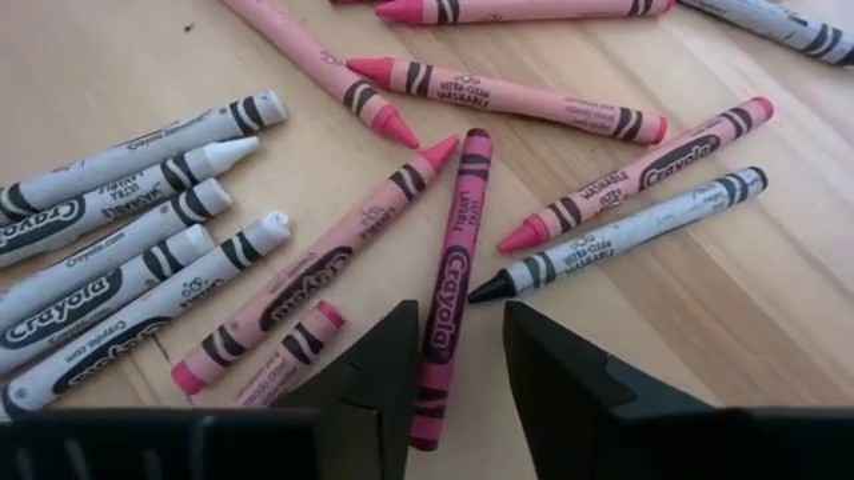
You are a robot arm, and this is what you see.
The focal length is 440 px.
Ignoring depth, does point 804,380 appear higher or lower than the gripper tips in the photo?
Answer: Point 804,380 is lower in the photo.
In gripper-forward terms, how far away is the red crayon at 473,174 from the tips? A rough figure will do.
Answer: Looking down the gripper's axis, the fingertips are behind the red crayon at 473,174 by 17 millimetres.
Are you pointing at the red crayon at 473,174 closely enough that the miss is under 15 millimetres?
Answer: No.
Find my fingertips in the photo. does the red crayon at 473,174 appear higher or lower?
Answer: The red crayon at 473,174 is higher in the photo.
